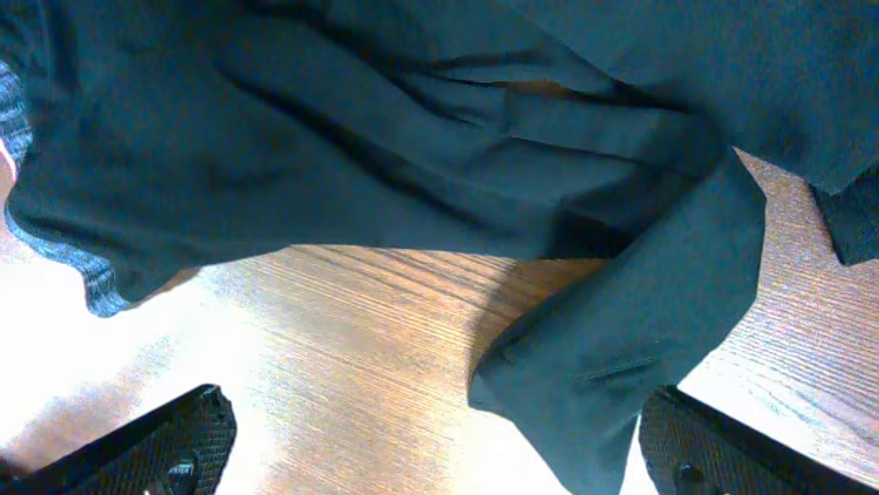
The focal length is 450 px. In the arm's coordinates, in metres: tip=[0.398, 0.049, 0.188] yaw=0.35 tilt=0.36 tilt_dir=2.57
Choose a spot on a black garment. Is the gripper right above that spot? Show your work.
Black garment: at (257, 125)
Going straight down, the gripper lands at: (505, 259)
Offset right in the image ≈ -0.167 m
Offset up in the image ≈ 0.084 m
Image right, in the arm's axes = (cos(yaw), sin(yaw)) = (cos(0.35), sin(0.35)) = (0.939, 0.343)
Image up, in the arm's axes = (-sin(yaw), cos(yaw)) = (-0.343, 0.939)
Move = offset right × image right + offset up × image up = -0.167 × (0.939, 0.343) + 0.084 × (-0.343, 0.939) = (-0.186, 0.022) m
Goal = tip + move = (0.398, 0.049) + (-0.186, 0.022) = (0.212, 0.071) m
Distance to move = √((-0.186)² + 0.022²) = 0.187 m
Lined up (within 0.02 m)? 0.187 ≥ 0.02, so no
